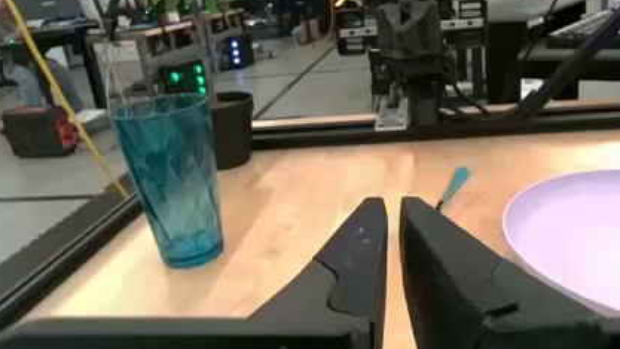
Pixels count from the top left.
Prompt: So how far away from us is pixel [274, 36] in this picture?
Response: 572.3 centimeters or so.

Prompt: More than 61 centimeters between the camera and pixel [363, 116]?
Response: Yes

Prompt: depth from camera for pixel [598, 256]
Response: Estimated at 39.9 centimeters.

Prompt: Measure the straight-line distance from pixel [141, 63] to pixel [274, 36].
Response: Best guess: 153.1 centimeters.

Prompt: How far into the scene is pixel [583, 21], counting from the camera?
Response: Roughly 104.5 centimeters from the viewpoint.

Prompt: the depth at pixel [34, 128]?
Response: Around 398.0 centimeters.

